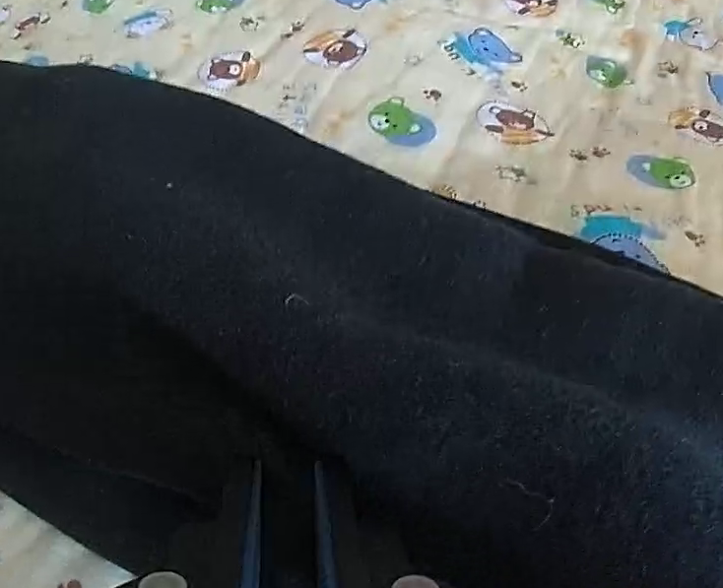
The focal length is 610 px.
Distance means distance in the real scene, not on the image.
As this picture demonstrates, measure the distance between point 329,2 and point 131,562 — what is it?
276mm

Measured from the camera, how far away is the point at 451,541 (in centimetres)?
10.3

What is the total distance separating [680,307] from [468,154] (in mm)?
111

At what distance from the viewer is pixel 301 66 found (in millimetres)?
258

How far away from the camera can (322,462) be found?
0.109m

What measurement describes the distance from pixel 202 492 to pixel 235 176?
85 millimetres

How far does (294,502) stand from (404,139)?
0.508ft

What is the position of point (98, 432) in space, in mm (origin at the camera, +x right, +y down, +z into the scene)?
(-60, 32, 127)

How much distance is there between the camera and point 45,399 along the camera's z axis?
13.3 cm

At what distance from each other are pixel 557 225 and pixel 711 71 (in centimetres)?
15.6

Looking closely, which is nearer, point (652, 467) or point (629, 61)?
point (652, 467)

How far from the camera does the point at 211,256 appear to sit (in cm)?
13.8

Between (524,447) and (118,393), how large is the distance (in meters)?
0.088

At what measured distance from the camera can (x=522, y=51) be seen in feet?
0.882

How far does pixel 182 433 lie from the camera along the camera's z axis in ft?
0.399

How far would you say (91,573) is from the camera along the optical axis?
12.3cm

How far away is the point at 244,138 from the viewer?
17.1 cm

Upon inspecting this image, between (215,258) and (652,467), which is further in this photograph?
(215,258)

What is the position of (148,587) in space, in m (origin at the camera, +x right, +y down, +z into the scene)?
(-0.028, 0.040, 0.071)

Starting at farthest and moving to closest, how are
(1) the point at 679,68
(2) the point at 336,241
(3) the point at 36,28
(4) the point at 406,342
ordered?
(3) the point at 36,28 > (1) the point at 679,68 > (2) the point at 336,241 > (4) the point at 406,342

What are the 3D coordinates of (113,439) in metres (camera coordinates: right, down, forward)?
(-0.055, 0.033, 0.125)

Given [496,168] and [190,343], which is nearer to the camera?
[190,343]

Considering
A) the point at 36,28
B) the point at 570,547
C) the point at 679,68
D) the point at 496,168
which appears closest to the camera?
the point at 570,547
